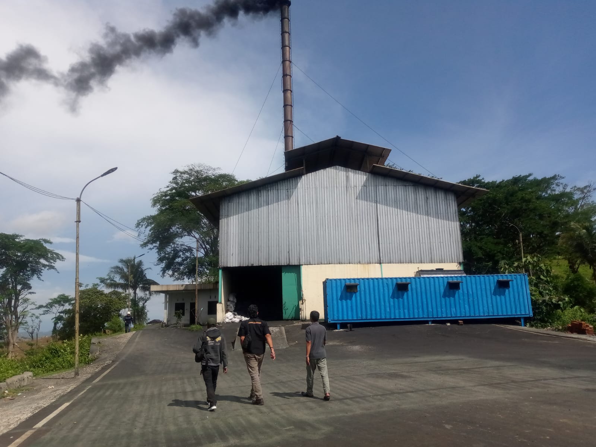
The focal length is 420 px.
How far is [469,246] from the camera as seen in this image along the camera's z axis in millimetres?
30953

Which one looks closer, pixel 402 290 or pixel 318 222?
pixel 402 290

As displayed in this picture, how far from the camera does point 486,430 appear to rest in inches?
203

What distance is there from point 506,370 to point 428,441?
5665 millimetres

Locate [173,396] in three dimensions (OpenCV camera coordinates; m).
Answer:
(-2.44, 3.38, 8.23)

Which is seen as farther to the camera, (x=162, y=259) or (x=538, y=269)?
(x=162, y=259)

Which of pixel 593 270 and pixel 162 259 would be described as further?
pixel 162 259

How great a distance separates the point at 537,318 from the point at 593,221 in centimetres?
1513

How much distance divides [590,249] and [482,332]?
13.8m

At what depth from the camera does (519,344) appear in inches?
556

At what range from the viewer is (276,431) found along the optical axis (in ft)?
17.9

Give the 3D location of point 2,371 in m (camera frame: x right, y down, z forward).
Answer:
(-9.57, 4.79, 13.61)

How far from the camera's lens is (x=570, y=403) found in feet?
21.2

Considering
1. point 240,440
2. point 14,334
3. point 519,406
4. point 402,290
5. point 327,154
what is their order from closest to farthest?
point 240,440 < point 519,406 < point 402,290 < point 327,154 < point 14,334

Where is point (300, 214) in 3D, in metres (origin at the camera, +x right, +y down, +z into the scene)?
(0.14, -0.54, 23.72)

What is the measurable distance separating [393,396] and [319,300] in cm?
1578

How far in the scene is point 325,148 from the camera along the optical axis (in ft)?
88.0

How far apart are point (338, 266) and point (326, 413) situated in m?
17.0

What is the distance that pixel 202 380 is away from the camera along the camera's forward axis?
9.81 m

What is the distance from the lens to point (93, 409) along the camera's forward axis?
7.54 meters

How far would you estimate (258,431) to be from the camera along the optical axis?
5492 mm

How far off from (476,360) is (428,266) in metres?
12.7

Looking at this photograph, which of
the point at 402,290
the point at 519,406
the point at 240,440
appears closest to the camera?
the point at 240,440
